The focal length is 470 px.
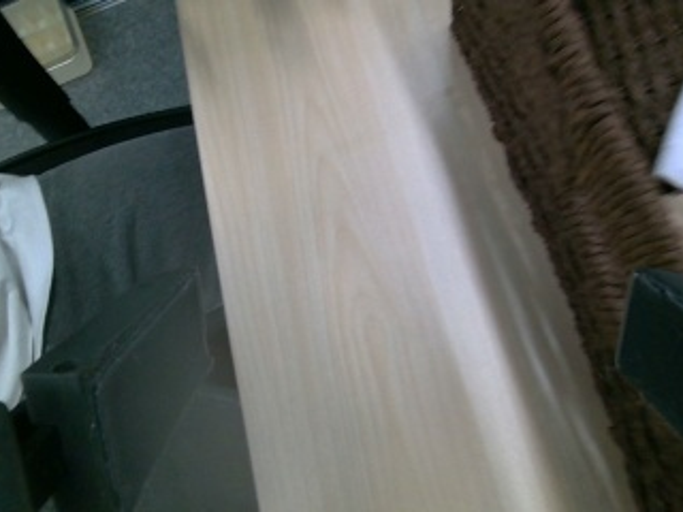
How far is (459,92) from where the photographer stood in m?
0.26

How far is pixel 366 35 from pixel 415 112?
6.4 cm

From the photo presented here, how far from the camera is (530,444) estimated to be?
199mm

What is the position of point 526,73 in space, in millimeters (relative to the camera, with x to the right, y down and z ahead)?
(76, -75, 186)

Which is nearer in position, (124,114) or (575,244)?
(575,244)

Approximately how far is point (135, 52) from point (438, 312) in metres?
1.21

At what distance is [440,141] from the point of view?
25.0 centimetres

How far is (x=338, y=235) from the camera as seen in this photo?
0.25 metres

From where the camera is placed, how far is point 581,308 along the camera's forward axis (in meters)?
0.20

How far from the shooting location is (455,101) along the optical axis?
0.26 m

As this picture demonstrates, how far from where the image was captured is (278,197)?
0.26 metres

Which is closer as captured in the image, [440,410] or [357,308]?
[440,410]

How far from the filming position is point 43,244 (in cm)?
35.3

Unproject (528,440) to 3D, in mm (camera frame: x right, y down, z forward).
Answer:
(83, 82, 200)

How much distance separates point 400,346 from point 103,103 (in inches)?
46.42

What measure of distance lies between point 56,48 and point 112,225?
1034 mm

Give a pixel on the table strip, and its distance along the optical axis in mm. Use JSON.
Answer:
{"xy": [344, 267], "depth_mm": 242}

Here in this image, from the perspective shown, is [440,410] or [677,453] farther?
[440,410]
